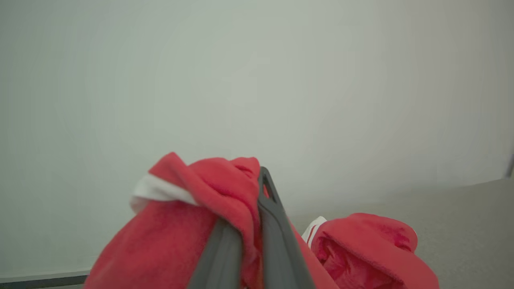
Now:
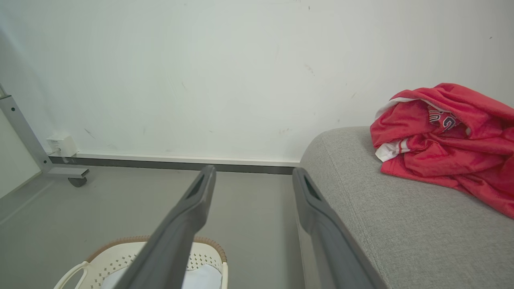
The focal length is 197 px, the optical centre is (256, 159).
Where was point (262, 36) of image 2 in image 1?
[185, 136]
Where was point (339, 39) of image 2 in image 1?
[259, 132]
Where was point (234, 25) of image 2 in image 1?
[155, 129]
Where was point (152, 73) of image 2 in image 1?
[69, 180]
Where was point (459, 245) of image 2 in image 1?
out of view
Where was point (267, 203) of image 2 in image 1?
out of view
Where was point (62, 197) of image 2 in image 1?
out of view
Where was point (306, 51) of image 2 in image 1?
[231, 145]
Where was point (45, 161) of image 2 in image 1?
out of view
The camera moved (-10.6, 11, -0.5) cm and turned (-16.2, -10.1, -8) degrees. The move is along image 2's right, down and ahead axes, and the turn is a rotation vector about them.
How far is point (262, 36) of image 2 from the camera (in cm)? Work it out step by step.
Match in image 1: (185, 136)
Lens distortion: small
Without the rotation = (185, 136) rotated by (16.2, 10.1, 8) degrees = (226, 71)
Parallax in x = 226 - 262 = -36 px
Pixels from centre = 226 - 256 = -30 px
Depth = (focal length · move right - pixels from centre · move ahead) / parallax = (197 · (-10.6) - (-30) · (-0.5)) / (-36) = (-2088.2 - 15) / (-36) = -2103.2 / (-36) = 58.4 cm
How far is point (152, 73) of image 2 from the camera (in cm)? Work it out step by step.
Match in image 1: (69, 180)
Lens distortion: too large to triangulate
Depth ≈ 66.5 cm
